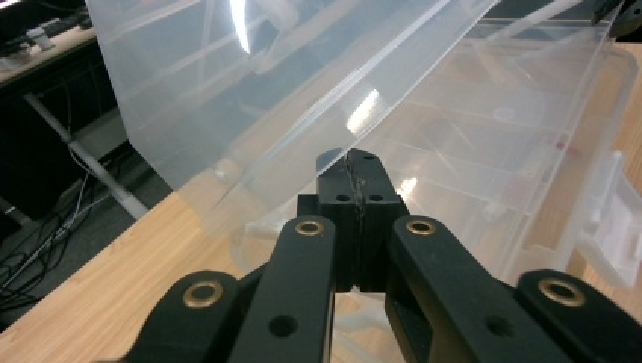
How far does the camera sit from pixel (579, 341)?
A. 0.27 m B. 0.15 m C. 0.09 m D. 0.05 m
D. 0.05 m

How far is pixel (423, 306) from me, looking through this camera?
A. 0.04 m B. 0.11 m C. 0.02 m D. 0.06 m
D. 0.06 m

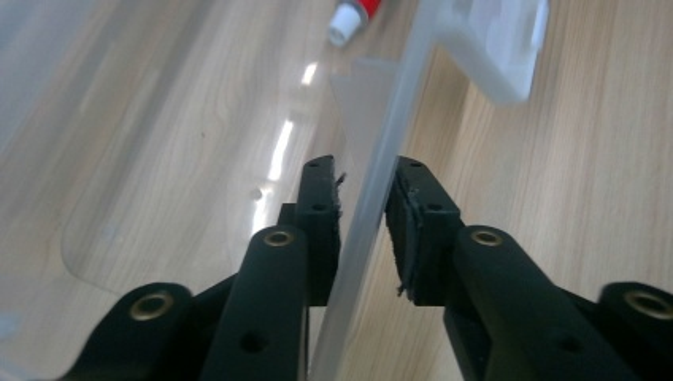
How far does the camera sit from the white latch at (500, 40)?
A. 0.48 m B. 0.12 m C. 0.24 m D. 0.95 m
B. 0.12 m

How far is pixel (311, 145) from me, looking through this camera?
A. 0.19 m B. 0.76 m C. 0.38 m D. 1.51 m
A. 0.19 m

